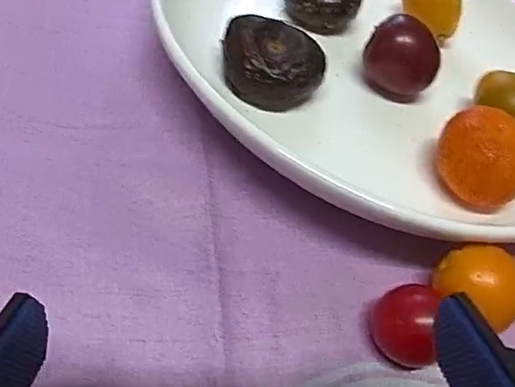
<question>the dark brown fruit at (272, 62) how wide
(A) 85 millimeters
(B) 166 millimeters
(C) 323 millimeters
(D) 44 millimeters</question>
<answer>D</answer>
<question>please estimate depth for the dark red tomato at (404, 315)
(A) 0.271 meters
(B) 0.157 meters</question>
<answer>B</answer>
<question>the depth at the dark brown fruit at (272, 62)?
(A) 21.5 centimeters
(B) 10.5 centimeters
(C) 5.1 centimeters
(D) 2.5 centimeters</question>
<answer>A</answer>
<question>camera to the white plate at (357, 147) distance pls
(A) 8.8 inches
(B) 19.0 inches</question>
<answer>A</answer>
